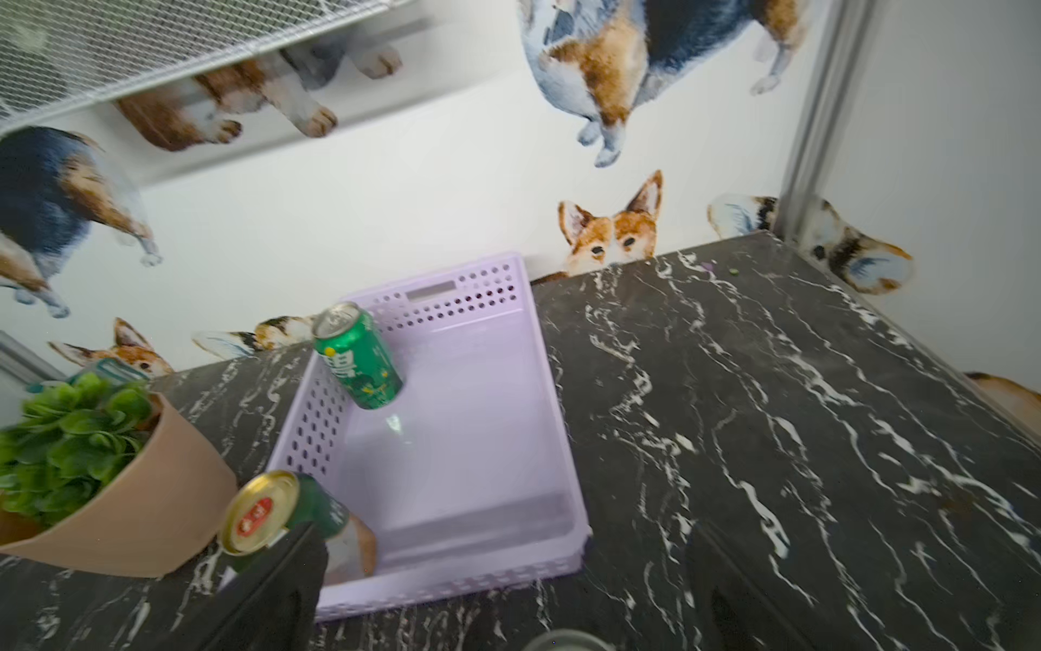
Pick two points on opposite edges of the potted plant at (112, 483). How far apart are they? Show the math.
True span ≈ 16.6 cm
Endpoints: (95, 571), (133, 383)
Span in the image = sqrt((133 - 95)^2 + (571 - 383)^2) = 192 px
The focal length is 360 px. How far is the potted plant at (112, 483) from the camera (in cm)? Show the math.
Distance from the camera = focal length * true span / span in the image = 360 * 16.6 / 192 = 31.1 cm
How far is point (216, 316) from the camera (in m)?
0.589
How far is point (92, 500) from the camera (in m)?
0.296
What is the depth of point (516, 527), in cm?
31.4
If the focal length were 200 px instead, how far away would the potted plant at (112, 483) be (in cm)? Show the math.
Distance from the camera = focal length * true span / span in the image = 200 * 16.6 / 192 = 17.3 cm
